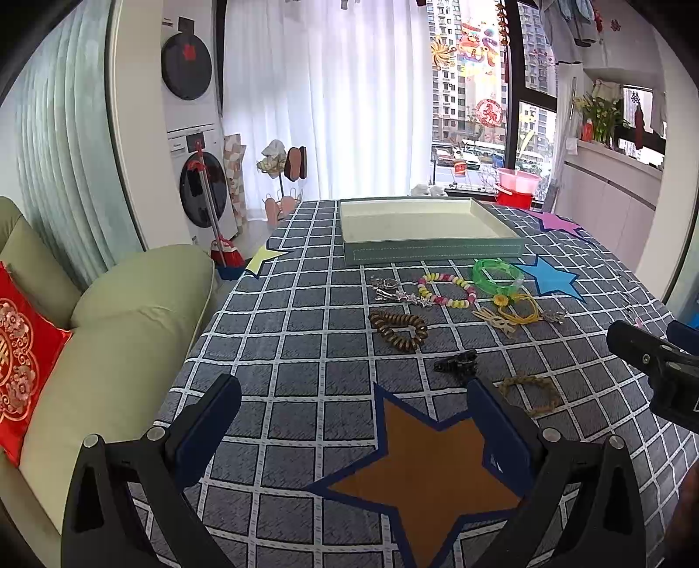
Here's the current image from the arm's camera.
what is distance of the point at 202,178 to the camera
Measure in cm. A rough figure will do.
Measured from the camera, the point at 202,178 is 105 centimetres away.

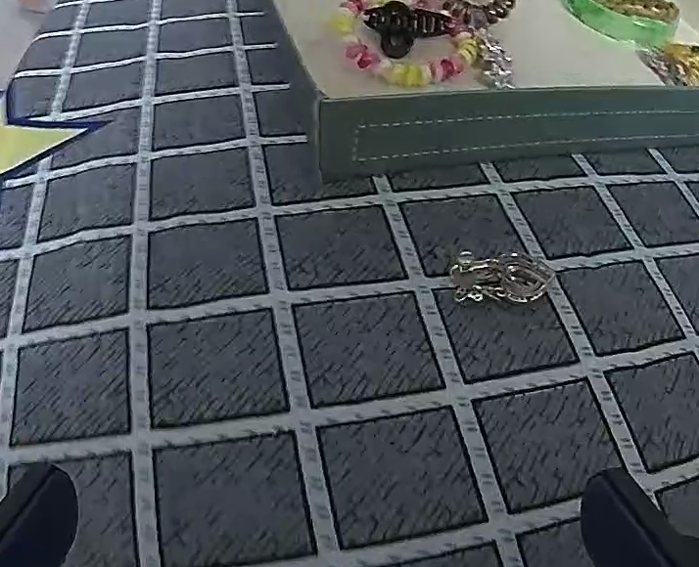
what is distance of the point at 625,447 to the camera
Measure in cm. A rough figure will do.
Measured from the camera, the point at 625,447 is 15 centimetres away.

